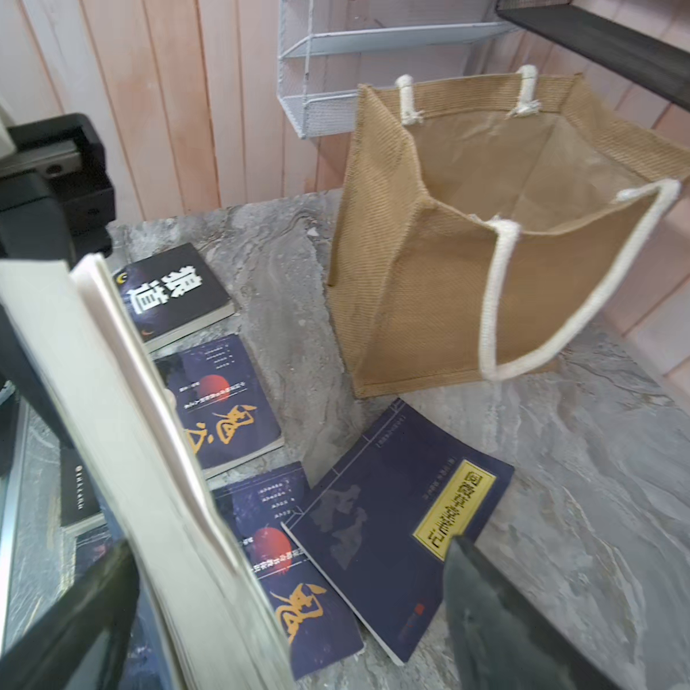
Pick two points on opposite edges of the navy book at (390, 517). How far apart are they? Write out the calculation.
Actual size ≈ 18.1 cm
Edge pixels: (343, 597), (443, 430)
Apparent size = √((443 - 343)² + (597 - 430)²) = 195 px
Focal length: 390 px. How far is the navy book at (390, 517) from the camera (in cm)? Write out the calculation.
Depth = focal length · actual size / apparent size = 390 · 18.1 / 195 = 36.2 cm
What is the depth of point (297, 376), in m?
0.458
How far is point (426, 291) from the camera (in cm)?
33.1
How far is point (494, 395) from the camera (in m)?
0.447
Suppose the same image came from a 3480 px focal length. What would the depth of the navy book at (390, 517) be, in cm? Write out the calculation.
Depth = focal length · actual size / apparent size = 3480 · 18.1 / 195 = 323.0 cm
